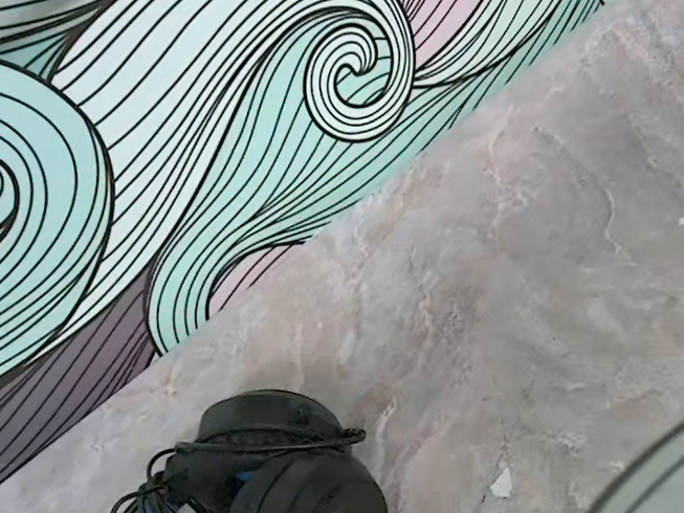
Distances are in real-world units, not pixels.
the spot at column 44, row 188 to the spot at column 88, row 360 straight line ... 144 mm
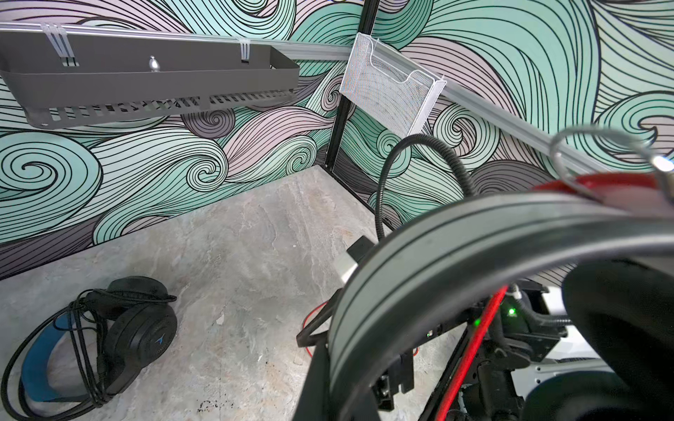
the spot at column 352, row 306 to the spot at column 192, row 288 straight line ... 571 mm
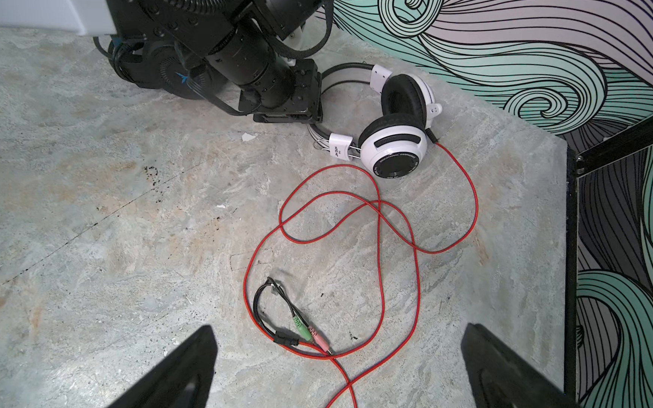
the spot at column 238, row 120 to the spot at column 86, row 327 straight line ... 306 mm
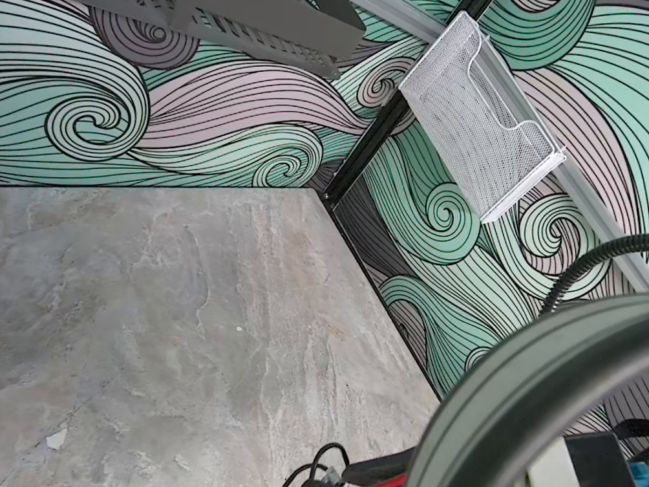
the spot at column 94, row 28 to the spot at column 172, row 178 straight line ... 251 mm
